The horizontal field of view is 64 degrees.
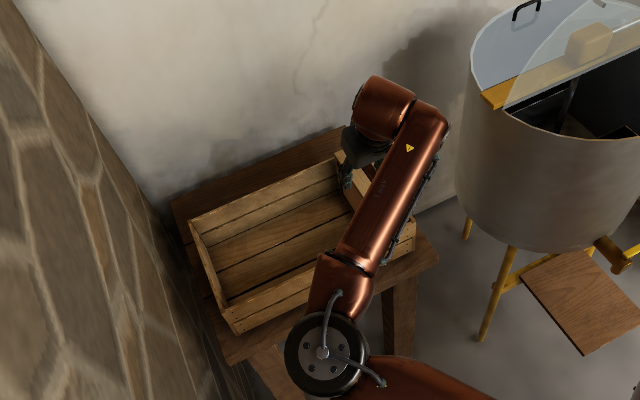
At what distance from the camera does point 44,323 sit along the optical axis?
1.491 ft

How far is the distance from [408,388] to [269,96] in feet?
2.757

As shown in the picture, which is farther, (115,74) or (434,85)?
(434,85)

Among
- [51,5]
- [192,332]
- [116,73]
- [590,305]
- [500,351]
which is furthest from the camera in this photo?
[500,351]

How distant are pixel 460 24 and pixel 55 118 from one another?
1020 mm

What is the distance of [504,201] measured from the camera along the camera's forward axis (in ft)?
3.622

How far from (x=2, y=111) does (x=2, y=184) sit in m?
0.134

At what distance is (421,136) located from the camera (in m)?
0.703

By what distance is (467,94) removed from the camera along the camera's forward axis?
42.27 inches

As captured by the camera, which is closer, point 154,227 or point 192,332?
point 192,332

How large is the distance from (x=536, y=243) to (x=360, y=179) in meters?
0.451

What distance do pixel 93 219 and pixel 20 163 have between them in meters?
0.195

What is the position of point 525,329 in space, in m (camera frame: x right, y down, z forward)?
(0.679, 0.428, 1.677)

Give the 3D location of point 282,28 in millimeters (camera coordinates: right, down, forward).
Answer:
(-83, -379, 1122)

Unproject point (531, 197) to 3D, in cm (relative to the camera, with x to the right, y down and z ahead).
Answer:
(43.5, -0.5, 104.4)

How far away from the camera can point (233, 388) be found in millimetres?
1312

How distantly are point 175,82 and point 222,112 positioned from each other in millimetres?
147

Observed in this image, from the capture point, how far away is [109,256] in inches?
29.36

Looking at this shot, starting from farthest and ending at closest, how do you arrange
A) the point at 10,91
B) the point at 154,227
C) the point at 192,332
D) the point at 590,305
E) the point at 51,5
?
the point at 590,305 → the point at 154,227 → the point at 192,332 → the point at 51,5 → the point at 10,91

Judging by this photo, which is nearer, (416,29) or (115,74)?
(115,74)

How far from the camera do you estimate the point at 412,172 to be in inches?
27.18

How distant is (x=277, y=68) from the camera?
1.195m

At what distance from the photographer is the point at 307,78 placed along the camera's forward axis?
4.121 feet
